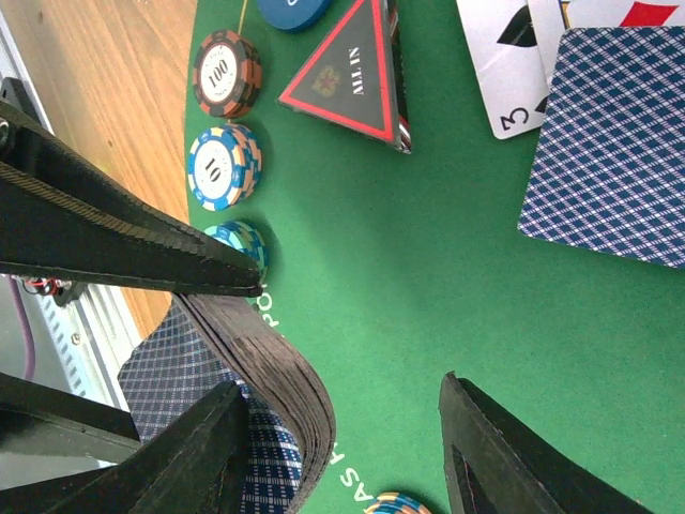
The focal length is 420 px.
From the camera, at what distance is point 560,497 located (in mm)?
51

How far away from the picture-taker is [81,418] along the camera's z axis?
11.5 cm

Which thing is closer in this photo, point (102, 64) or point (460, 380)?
point (460, 380)

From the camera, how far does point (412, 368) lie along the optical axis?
17.3 cm

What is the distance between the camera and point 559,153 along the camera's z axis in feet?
0.423

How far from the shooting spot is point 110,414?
0.391 feet

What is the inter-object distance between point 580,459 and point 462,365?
4.8 centimetres

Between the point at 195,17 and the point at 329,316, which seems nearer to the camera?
the point at 329,316

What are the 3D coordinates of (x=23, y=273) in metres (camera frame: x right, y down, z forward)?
(-0.054, 0.003, 0.070)

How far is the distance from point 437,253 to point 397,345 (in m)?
0.043

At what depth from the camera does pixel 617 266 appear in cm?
12.9

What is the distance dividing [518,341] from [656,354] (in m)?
0.040

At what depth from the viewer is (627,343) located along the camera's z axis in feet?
0.425

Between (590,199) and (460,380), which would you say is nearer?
(460,380)

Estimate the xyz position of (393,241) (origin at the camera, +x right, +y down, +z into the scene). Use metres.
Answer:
(0.020, -0.007, 0.172)

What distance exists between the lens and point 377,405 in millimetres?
185

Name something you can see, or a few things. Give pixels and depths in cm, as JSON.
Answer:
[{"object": "dark triangular marker", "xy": [353, 70], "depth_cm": 16.2}]

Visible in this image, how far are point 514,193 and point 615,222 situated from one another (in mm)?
33
